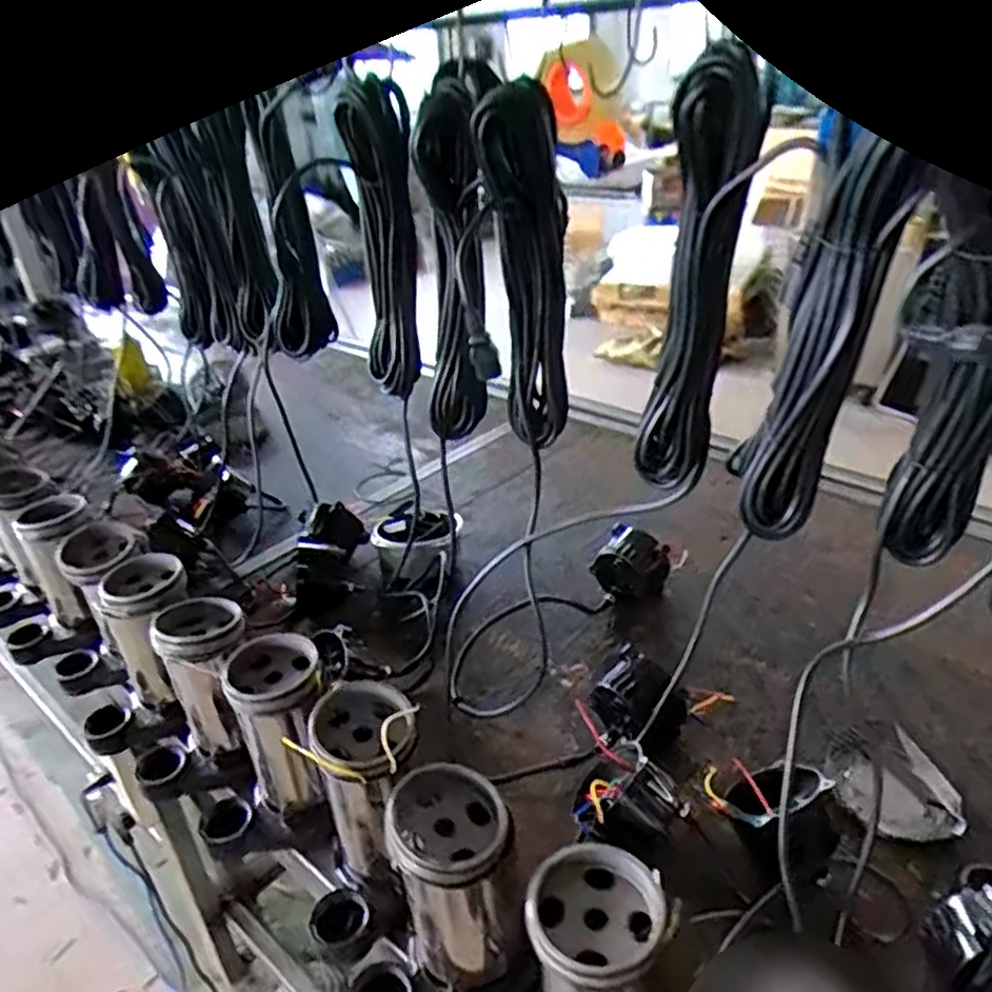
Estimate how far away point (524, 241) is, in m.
0.747
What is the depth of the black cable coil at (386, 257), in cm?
90.0
